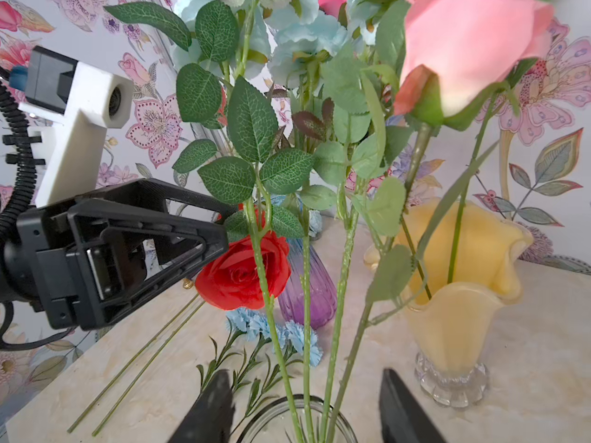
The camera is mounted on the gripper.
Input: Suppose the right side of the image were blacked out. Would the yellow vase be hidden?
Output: Yes.
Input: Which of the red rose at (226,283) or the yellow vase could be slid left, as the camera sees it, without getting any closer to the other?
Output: The red rose.
